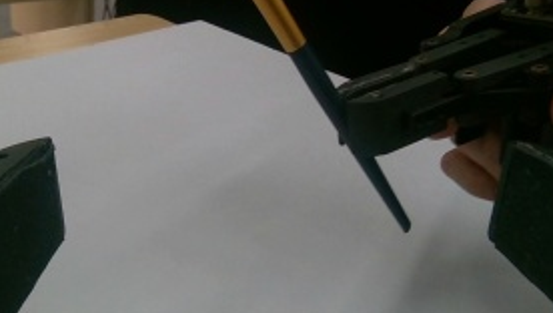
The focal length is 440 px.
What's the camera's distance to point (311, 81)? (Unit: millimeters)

159 mm.

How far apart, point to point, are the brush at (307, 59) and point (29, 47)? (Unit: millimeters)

435 mm.

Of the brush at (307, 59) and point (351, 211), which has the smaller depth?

The brush at (307, 59).

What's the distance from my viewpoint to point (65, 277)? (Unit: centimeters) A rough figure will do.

21 cm.

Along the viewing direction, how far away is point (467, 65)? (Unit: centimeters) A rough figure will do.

19 cm.

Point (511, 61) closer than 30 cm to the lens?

Yes.

